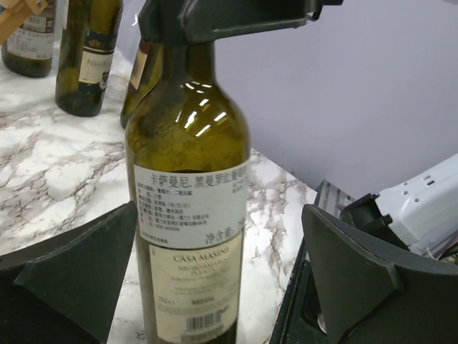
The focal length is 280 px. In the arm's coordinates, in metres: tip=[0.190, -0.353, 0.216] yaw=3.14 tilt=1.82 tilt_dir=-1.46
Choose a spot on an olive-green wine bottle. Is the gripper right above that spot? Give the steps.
Olive-green wine bottle: at (89, 21)
Spot straight below the gripper: (218, 211)
Error right in the image: about -0.197 m
Error up in the image: about 0.330 m
Image right, in the arm's axes = (cos(yaw), sin(yaw)) = (cos(3.14), sin(3.14)) = (-1.000, 0.002)
Image up, in the arm's axes = (-sin(yaw), cos(yaw)) = (-0.002, -1.000)
Move = error right * image right + error up * image up = -0.197 * (-1.000, 0.002) + 0.330 * (-0.002, -1.000) = (0.196, -0.330) m
New position = tip + move = (0.190, -0.353) + (0.196, -0.330) = (0.386, -0.683) m
Distance to move = sqrt(0.196^2 + (-0.330)^2) = 0.384 m
Lined up (within 0.02 m)? 0.384 >= 0.02, so no
